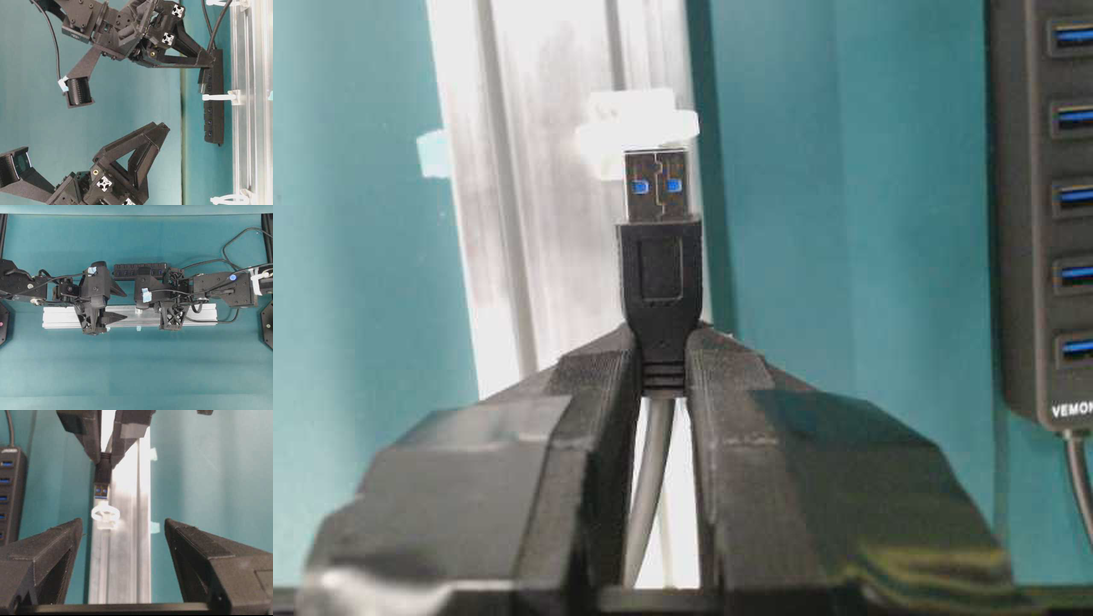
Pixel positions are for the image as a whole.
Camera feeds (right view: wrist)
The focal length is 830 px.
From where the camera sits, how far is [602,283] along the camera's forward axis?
0.21 metres

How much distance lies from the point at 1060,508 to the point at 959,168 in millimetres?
114

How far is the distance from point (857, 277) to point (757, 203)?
0.121 feet

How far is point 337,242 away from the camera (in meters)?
0.23

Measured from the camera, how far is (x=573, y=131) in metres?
0.20

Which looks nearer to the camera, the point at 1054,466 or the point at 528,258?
the point at 528,258

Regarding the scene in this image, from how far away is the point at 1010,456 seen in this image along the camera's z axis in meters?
0.26

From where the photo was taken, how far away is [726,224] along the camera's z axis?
23.6 cm

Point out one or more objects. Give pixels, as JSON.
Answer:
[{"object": "translucent white ring", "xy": [634, 123]}]

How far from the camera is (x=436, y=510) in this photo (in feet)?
0.22

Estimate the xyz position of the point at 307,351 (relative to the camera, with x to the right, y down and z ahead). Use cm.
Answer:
(-10.2, 0.9, 22.9)

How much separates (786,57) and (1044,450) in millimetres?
145

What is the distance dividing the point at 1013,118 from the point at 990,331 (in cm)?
6.3

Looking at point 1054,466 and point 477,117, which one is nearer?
point 477,117

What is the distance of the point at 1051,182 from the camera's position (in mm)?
225

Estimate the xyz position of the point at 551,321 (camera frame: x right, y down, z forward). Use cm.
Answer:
(-3.2, 0.0, 20.9)

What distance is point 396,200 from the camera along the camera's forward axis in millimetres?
225
